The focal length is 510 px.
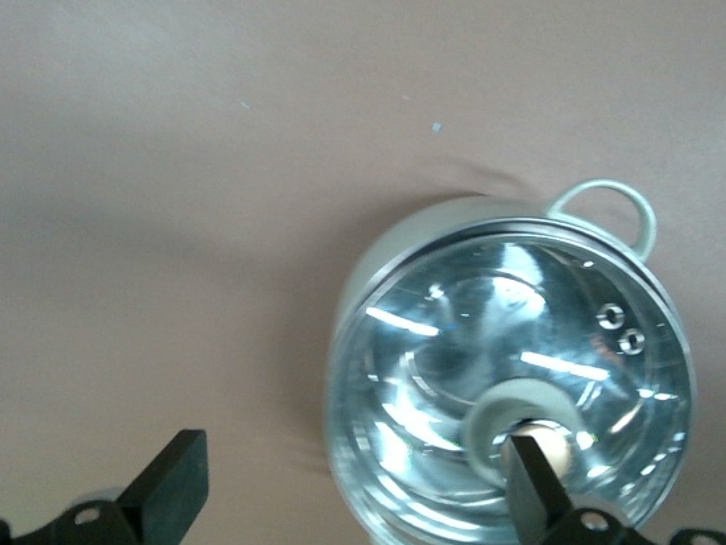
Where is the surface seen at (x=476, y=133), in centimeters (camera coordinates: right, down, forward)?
(9.5, -11.6, 42.4)

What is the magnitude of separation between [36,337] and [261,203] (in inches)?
9.57

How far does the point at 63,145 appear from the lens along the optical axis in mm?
440

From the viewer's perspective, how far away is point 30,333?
0.477 meters

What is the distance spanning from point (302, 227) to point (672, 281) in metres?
0.334

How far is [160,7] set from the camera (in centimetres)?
41.4

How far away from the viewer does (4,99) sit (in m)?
0.434

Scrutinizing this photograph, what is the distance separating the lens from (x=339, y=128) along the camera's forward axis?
0.428m

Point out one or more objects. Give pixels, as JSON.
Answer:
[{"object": "clear glass lid", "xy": [513, 389]}]

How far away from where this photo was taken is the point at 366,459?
347mm

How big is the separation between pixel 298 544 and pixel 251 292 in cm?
26.1

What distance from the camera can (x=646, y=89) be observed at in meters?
0.410

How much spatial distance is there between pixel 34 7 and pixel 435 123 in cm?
33.4

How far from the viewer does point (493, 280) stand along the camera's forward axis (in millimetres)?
402

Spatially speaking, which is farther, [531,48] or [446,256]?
[531,48]

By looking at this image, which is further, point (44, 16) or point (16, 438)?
point (16, 438)

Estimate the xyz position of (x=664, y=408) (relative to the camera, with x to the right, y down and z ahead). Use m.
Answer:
(0.205, 0.092, 0.335)

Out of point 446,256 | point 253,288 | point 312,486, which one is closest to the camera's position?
point 446,256
